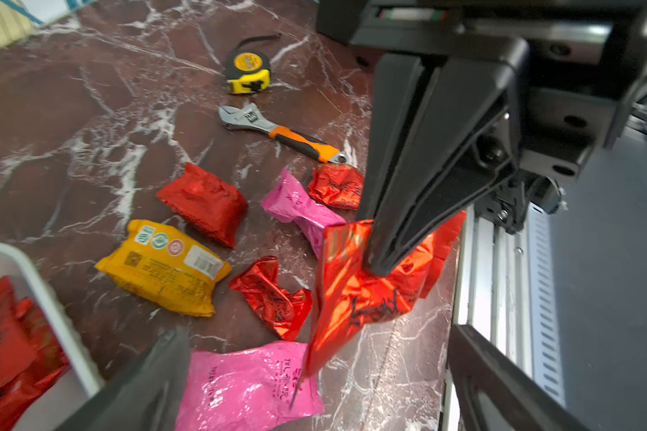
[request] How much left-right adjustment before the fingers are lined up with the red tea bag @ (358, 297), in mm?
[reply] 16 millimeters right or so.
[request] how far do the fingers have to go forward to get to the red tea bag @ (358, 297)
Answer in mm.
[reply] The red tea bag @ (358, 297): 19 millimeters.
